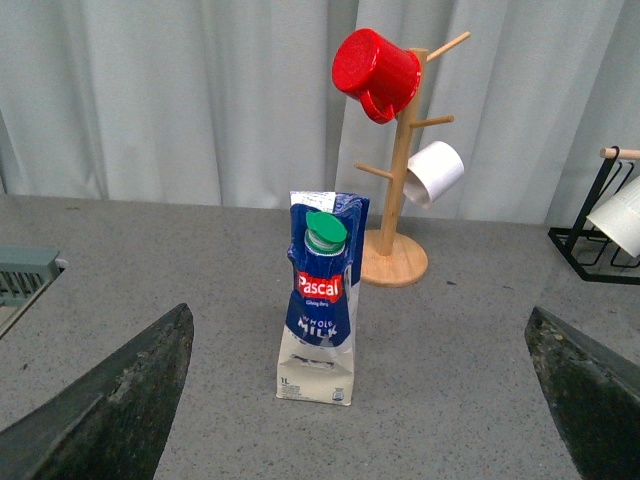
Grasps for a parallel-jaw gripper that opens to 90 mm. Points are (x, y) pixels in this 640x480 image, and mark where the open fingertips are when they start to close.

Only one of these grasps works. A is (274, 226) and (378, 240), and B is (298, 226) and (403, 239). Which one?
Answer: A

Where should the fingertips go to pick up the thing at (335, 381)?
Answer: [[275, 247], [370, 254]]

